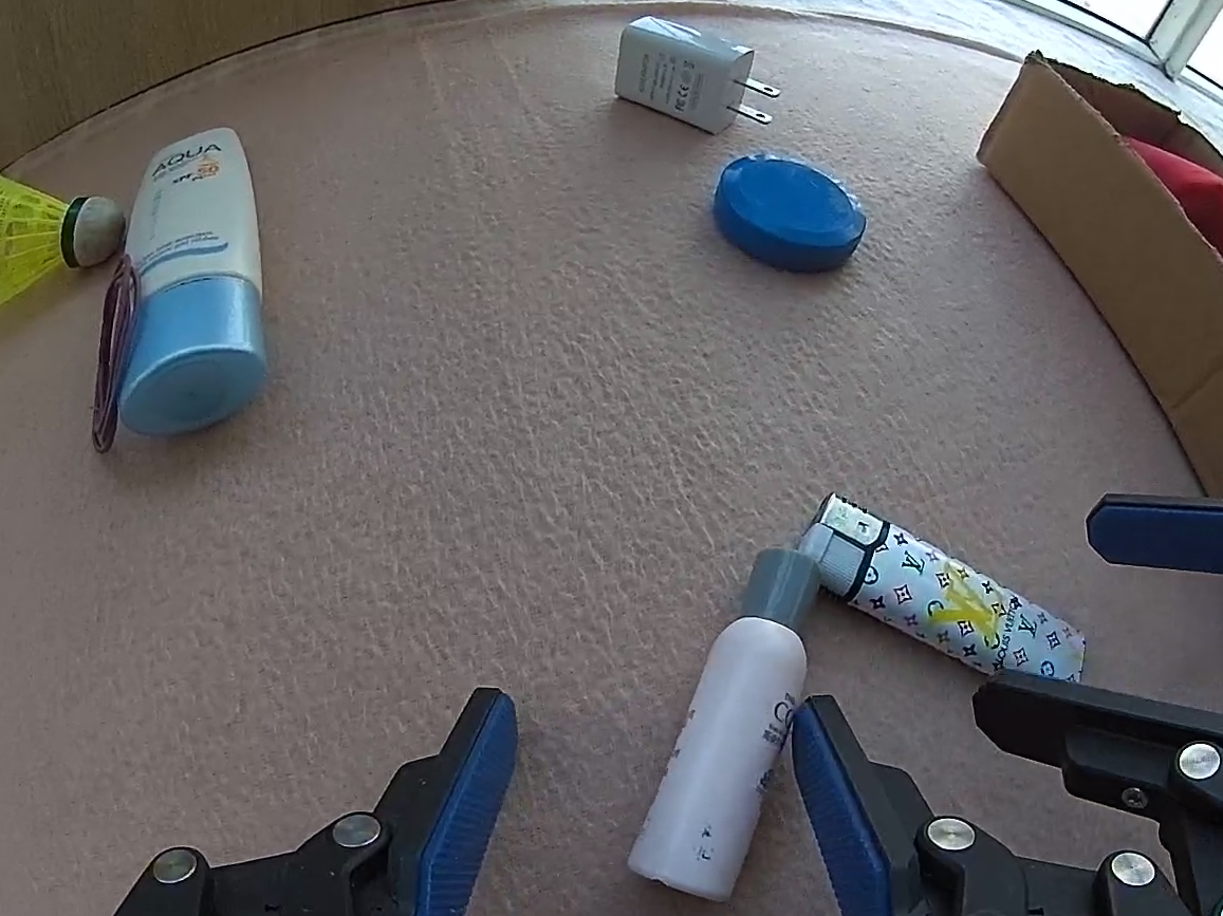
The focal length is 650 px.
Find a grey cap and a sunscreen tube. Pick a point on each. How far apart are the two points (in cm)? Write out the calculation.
Grey cap: pixel (780, 589), depth ≈ 13.1 cm
Sunscreen tube: pixel (192, 279), depth ≈ 12.8 cm
Offset in the image plane ≈ 16.5 cm
Depth offset = 13.1 - 12.8 = 0.3 cm
Total distance = √(offset in the image plane² + depth offset²) = √(16.5² + 0.3²) = 16.5 cm
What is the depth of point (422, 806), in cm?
8.2
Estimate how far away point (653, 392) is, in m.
0.162
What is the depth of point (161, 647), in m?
0.119
